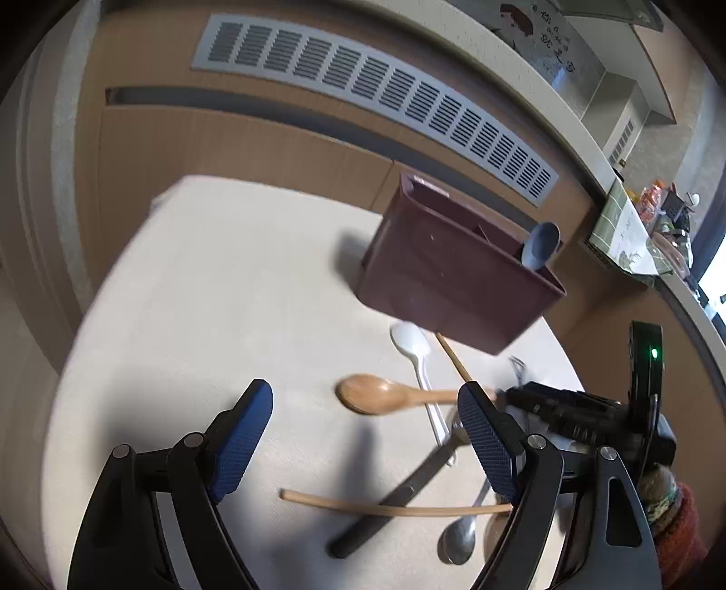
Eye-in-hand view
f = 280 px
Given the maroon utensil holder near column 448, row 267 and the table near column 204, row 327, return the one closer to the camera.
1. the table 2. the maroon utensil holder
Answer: 1
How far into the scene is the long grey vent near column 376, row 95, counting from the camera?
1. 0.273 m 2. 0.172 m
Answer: 1
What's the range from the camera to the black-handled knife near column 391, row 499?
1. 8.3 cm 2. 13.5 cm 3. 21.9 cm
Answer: 2
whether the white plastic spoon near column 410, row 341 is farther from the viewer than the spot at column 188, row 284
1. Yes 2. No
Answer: 1
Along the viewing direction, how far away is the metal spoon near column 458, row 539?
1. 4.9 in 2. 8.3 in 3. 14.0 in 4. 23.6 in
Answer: 1
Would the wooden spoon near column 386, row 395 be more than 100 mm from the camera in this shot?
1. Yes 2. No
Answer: 1
